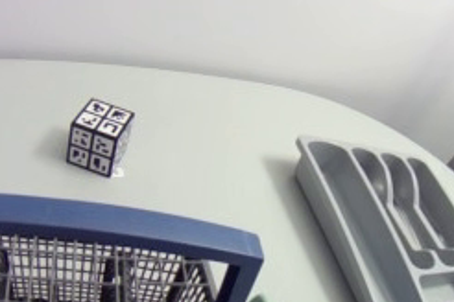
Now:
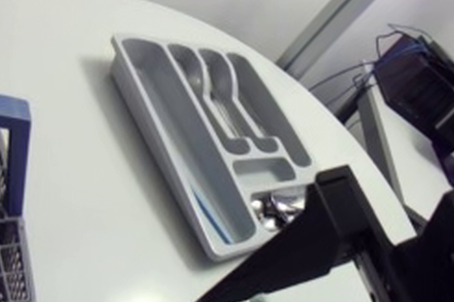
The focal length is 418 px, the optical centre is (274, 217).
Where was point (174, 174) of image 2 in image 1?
[364, 288]
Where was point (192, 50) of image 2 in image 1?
[375, 155]
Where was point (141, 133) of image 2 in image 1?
[327, 241]
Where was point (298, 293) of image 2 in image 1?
out of view
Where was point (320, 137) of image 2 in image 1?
out of view
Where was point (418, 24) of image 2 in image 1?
out of view
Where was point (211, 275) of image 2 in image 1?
out of view
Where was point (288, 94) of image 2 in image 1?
out of view
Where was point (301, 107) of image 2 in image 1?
out of view
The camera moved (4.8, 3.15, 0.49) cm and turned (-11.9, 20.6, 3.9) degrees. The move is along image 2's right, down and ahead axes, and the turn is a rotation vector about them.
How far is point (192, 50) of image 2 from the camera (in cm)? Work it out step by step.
Match in image 1: (375, 155)
Lens distortion: too large to triangulate
Depth by eye ≈ 63.0 cm
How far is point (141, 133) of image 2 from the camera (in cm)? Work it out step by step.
Match in image 1: (327, 241)
Lens distortion: too large to triangulate
Depth by eye ≈ 53.5 cm
